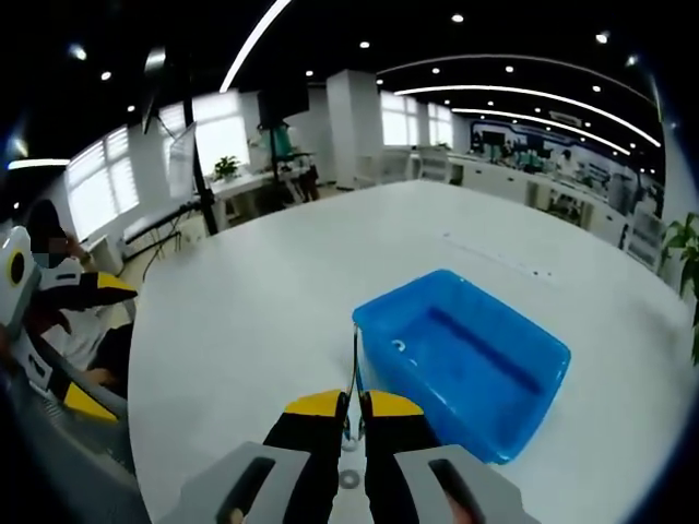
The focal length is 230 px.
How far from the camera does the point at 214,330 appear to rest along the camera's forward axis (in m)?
0.25

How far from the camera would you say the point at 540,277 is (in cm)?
29.3

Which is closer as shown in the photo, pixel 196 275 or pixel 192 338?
pixel 192 338

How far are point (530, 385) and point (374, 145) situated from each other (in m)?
4.47

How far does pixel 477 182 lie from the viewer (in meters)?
2.10

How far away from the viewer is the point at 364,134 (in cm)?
353.0

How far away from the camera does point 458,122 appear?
471.4 centimetres

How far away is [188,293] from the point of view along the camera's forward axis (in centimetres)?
33.1

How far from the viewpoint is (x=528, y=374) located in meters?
0.16

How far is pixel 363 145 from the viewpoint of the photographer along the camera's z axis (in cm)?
362.6

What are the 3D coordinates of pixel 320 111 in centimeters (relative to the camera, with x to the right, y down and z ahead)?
(-64.0, -344.1, 374.8)

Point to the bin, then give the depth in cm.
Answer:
(470, 359), 19.2 cm

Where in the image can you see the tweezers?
(355, 370)

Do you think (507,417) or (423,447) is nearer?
(423,447)

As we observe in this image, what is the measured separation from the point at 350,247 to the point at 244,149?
4267 millimetres

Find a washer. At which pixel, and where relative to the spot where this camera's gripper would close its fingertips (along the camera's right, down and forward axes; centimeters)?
(351, 478), offset (-0.5, 7.7, -0.7)

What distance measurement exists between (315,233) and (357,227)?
0.308ft

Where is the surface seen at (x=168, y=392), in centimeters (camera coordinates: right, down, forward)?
(-19.9, 12.1, 17.0)

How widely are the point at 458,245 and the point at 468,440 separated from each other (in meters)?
0.36

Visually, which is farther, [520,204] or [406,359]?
[520,204]
